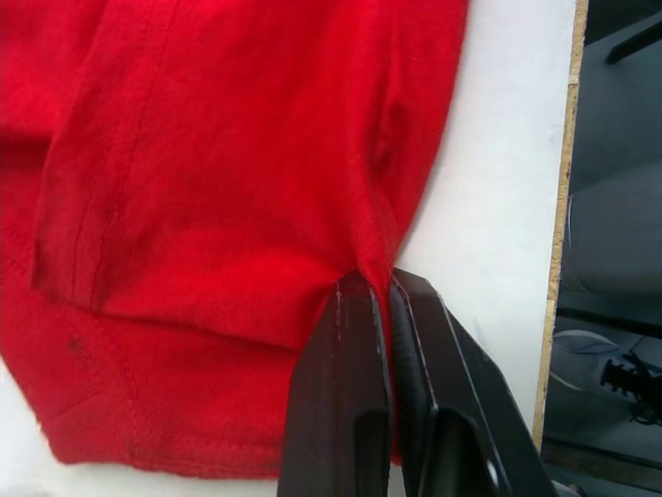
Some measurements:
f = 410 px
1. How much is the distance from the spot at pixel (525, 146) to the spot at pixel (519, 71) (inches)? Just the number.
0.9
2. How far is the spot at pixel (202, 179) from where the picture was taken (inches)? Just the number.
3.9
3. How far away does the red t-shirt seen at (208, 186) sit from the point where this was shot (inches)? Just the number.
3.9
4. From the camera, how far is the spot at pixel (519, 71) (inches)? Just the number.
4.4
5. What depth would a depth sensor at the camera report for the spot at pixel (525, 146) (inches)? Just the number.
4.3
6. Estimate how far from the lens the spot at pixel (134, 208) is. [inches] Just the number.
3.8
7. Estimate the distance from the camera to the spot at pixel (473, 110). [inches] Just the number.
4.4
